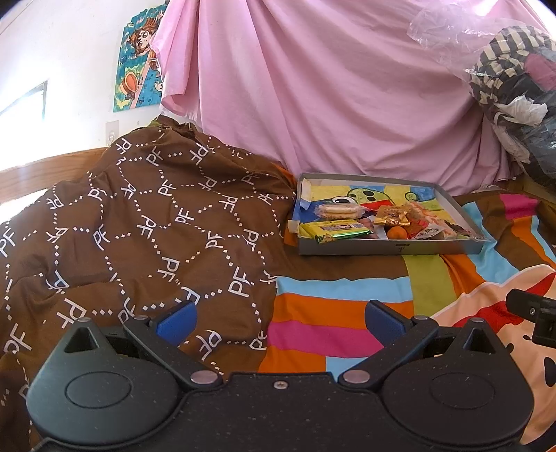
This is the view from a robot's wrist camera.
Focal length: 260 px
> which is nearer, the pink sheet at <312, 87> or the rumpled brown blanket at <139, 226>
rumpled brown blanket
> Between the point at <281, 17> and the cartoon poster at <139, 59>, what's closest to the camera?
point at <281, 17>
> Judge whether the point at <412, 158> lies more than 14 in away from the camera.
yes
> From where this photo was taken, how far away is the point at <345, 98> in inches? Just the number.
20.8
